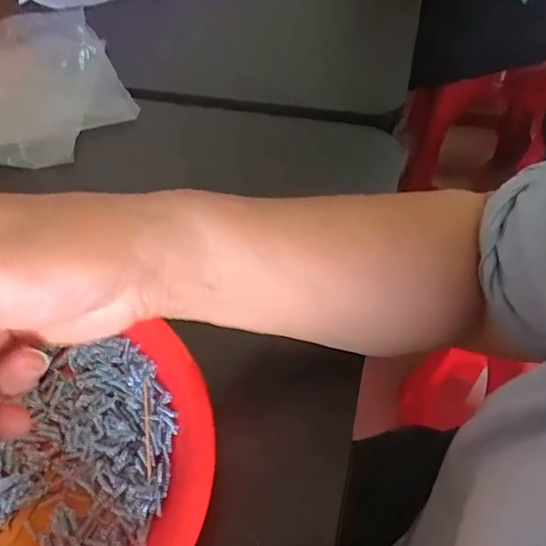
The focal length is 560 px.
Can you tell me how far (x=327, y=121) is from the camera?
0.499 meters

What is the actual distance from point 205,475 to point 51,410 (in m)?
0.096

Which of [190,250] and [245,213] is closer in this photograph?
[190,250]

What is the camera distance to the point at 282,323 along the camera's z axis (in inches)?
11.08

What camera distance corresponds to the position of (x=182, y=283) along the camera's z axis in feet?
0.777

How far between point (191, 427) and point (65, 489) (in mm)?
70

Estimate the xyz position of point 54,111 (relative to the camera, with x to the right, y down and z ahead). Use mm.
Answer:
(-190, -140, 485)

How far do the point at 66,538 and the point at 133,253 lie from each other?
0.147 metres

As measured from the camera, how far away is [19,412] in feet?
0.725

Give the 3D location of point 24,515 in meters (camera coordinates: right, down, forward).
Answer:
(-0.123, 0.120, 0.264)

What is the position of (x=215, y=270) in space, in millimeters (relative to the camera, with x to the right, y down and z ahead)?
(-25, -1, 240)

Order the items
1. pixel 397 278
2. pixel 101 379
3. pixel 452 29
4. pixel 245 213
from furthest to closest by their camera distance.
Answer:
pixel 452 29, pixel 101 379, pixel 397 278, pixel 245 213

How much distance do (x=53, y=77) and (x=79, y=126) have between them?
7.6cm

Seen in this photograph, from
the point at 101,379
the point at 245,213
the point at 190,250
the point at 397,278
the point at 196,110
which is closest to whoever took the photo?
the point at 190,250

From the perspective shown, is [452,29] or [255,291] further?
[452,29]

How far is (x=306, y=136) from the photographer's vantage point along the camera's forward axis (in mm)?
515

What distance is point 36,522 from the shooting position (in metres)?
0.262

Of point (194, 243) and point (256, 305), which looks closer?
point (194, 243)

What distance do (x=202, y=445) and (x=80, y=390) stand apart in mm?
81

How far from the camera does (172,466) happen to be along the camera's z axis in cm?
27.6

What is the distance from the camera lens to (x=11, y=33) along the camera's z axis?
1.812 feet

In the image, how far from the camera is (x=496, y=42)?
42.98 inches
